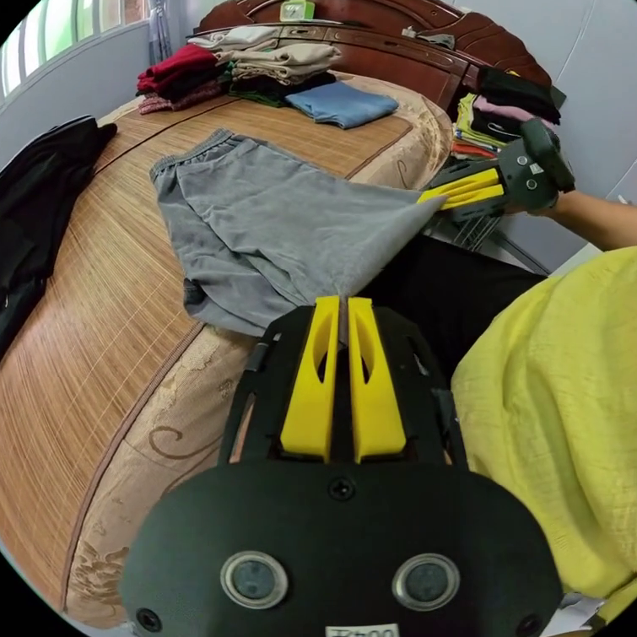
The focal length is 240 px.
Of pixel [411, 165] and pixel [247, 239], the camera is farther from pixel [411, 165].
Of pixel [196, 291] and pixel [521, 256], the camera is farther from pixel [521, 256].
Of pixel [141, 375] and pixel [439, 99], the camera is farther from pixel [439, 99].
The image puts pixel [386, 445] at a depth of 6.2 cm.
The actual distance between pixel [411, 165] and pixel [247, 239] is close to 54.7 cm.
